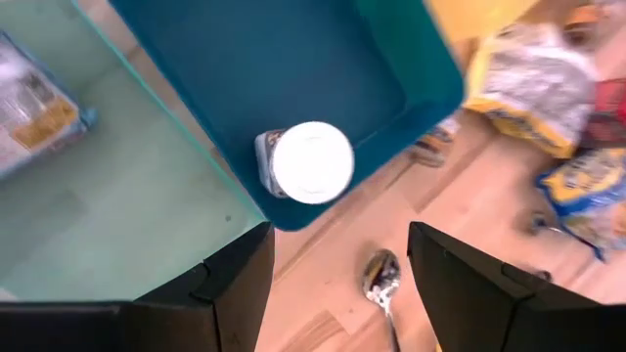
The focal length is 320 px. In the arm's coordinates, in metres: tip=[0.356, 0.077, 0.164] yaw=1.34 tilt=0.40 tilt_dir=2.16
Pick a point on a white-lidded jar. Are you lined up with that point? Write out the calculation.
White-lidded jar: pixel (305, 154)
Where the gripper would land: (300, 207)
Offset right in the picture ≈ 0.003 m
Offset up in the picture ≈ 0.028 m
Picture right, in the arm's axes = (cos(yaw), sin(yaw)) = (cos(1.34), sin(1.34)) = (0.229, 0.973)
Picture up, in the arm's axes = (-sin(yaw), cos(yaw)) = (-0.973, 0.229)
Move = offset right × picture right + offset up × picture up = 0.003 × (0.229, 0.973) + 0.028 × (-0.973, 0.229) = (-0.027, 0.009) m
Target = tip + move = (0.356, 0.077) + (-0.027, 0.009) = (0.329, 0.086) m
Length of the move = √((-0.027)² + 0.009²) = 0.028 m
Lined up (within 0.02 m)? 0.028 ≥ 0.02, so no
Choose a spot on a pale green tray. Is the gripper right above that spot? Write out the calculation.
Pale green tray: pixel (122, 208)
Where the gripper would land: (300, 207)
Offset right in the picture ≈ -0.117 m
Offset up in the picture ≈ -0.012 m
Picture right, in the arm's axes = (cos(yaw), sin(yaw)) = (cos(1.34), sin(1.34)) = (0.229, 0.973)
Picture up, in the arm's axes = (-sin(yaw), cos(yaw)) = (-0.973, 0.229)
Move = offset right × picture right + offset up × picture up = -0.117 × (0.229, 0.973) + (-0.012) × (-0.973, 0.229) = (-0.015, -0.117) m
Target = tip + move = (0.356, 0.077) + (-0.015, -0.117) = (0.341, -0.040) m
Length of the move = √((-0.015)² + (-0.117)²) = 0.118 m
Lined up (within 0.02 m)? 0.118 ≥ 0.02, so no
